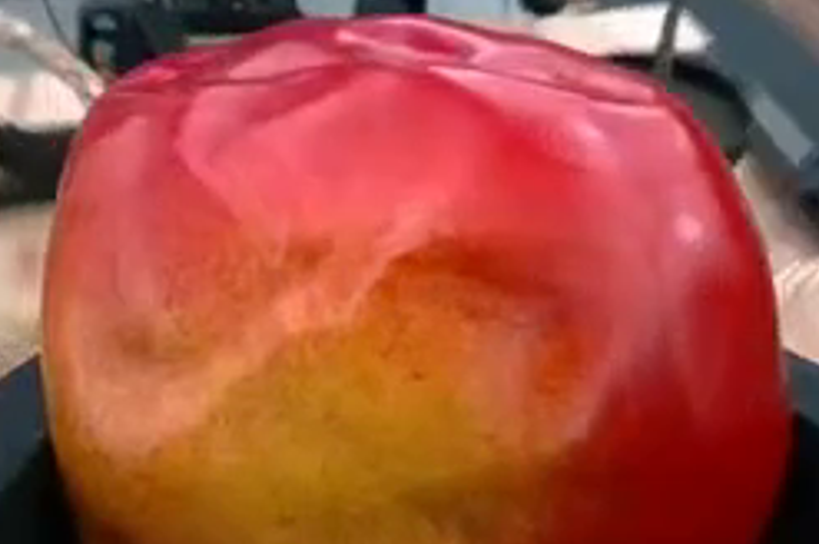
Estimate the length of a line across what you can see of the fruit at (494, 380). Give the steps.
Real size ≈ 5.2 cm
Edge pixels: (49, 401), (781, 368)
Apparent size = sqrt((781 - 49)^2 + (401 - 368)^2) = 733 px
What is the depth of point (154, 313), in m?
0.073
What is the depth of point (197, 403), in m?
0.070
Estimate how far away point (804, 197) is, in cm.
71.8
